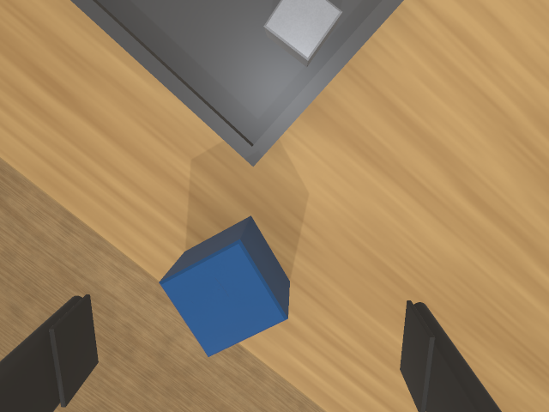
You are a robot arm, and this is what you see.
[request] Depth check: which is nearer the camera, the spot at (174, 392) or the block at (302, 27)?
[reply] block at (302, 27)
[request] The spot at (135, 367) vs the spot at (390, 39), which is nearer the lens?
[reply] spot at (390, 39)
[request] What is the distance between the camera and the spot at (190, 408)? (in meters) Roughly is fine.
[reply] 1.29
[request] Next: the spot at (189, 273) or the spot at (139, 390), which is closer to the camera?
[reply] spot at (189, 273)
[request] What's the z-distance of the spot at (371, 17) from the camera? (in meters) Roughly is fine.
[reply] 0.18
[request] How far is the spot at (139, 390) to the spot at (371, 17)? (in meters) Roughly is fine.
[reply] 1.41
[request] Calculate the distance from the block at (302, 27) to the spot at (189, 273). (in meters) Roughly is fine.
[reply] 0.12
